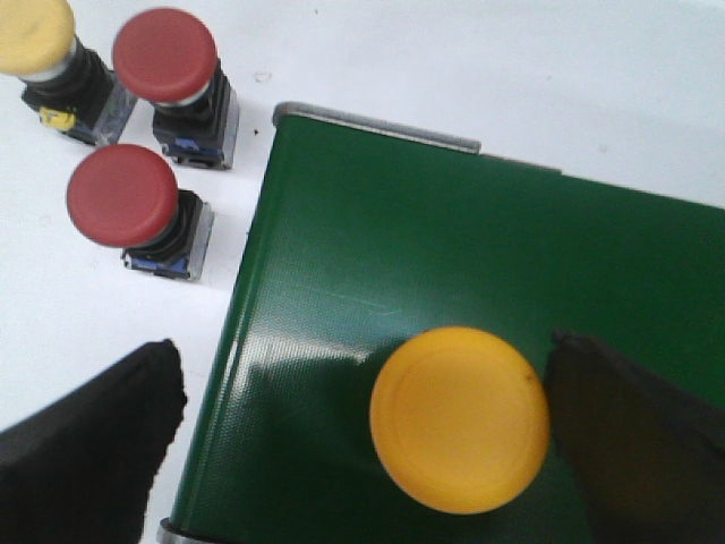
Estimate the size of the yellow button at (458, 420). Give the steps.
True span: about 3.8 cm
Opposite edges: (370, 434), (547, 407)
Span in the image = sqrt((547 - 370)^2 + (434 - 407)^2) = 179 px
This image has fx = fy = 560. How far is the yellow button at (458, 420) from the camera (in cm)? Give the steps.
Depth = focal length * true span / span in the image = 560 * 3.8 / 179 = 11.9 cm
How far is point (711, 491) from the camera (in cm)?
6.7
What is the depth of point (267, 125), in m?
0.29
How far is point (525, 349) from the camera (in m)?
0.20
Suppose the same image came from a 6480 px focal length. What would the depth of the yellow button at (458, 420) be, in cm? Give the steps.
Depth = focal length * true span / span in the image = 6480 * 3.8 / 179 = 137.6 cm
